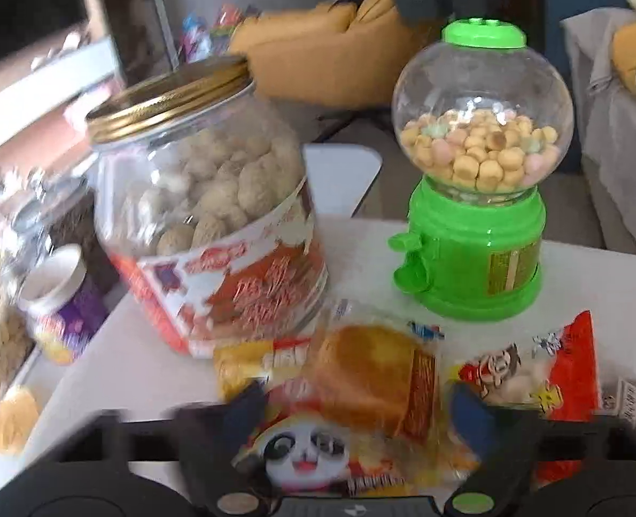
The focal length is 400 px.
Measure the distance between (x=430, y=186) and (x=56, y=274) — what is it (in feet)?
1.148

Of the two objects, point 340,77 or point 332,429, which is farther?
point 340,77

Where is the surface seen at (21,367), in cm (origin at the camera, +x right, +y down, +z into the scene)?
(-38.2, 12.6, 39.0)

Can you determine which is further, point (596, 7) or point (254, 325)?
point (596, 7)

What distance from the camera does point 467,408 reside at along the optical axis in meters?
0.096

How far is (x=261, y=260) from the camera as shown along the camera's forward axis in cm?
17.8

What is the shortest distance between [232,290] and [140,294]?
0.052m

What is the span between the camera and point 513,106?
142 millimetres

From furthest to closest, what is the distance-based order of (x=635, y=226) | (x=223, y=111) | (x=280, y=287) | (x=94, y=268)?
(x=635, y=226), (x=94, y=268), (x=280, y=287), (x=223, y=111)

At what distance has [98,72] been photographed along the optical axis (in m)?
1.640

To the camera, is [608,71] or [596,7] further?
[596,7]

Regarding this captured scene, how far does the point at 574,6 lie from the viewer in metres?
0.847

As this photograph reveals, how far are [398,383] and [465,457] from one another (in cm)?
3.9

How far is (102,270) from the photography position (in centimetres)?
44.2

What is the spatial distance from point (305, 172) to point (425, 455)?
141 mm

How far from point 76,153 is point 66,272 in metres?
1.765

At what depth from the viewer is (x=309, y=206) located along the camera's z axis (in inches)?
7.93

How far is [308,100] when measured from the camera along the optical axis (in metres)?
1.389

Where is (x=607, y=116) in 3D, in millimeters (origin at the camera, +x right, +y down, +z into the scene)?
(707, -378, 758)

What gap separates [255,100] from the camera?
0.176m

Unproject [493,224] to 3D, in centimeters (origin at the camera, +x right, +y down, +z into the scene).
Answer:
(8.1, -1.7, 17.2)

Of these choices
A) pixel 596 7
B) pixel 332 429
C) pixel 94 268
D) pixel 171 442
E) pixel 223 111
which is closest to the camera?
pixel 171 442

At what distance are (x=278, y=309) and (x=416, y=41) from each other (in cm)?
120.0
